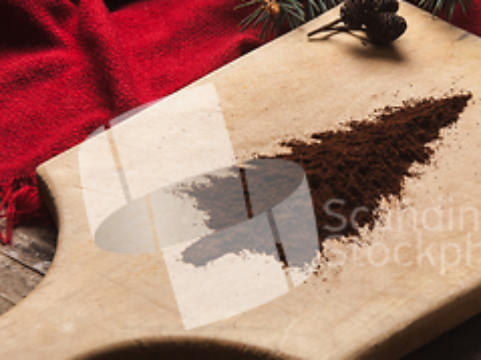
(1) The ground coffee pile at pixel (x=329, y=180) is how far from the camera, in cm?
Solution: roughly 62.3 centimeters
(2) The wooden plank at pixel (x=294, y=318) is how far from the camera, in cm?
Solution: roughly 56.5 centimeters
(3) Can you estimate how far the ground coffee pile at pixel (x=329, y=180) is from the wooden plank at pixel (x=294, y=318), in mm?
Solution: roughly 86 millimeters
